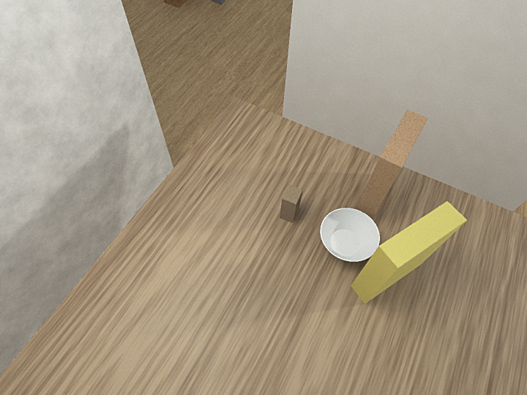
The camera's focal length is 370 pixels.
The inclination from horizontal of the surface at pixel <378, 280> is 90°.
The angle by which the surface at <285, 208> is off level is 90°.
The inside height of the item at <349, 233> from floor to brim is 3cm.
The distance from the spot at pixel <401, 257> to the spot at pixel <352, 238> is 18cm.
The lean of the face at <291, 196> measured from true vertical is 90°.
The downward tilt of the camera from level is 59°.
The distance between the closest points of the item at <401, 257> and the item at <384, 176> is 7cm.
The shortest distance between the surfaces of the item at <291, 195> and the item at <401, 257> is 14cm.
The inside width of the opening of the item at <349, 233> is 9cm.
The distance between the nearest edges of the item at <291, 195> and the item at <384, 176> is 9cm.
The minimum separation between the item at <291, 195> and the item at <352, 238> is 5cm.
